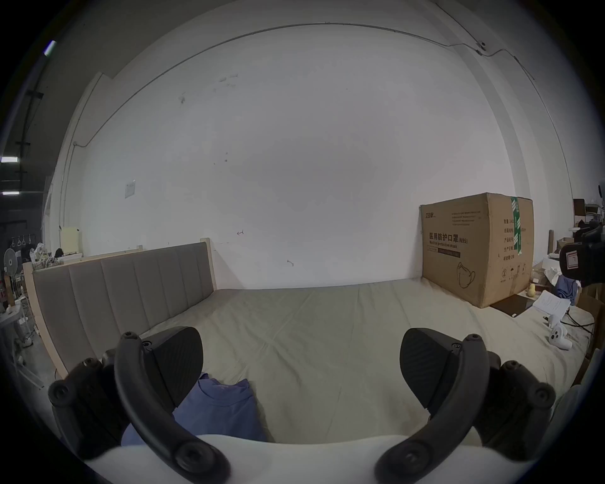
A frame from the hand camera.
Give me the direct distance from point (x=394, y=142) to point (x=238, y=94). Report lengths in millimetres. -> Approximately 1305 millimetres.
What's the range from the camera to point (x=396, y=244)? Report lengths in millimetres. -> Approximately 1100 millimetres.
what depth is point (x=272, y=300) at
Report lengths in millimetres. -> It's about 960 millimetres away.
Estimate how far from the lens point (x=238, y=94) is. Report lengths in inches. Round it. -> I'd say 43 inches.
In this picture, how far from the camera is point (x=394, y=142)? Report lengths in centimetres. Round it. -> The camera is 103 centimetres from point (x=394, y=142).
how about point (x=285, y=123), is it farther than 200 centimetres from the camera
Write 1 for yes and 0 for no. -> 0
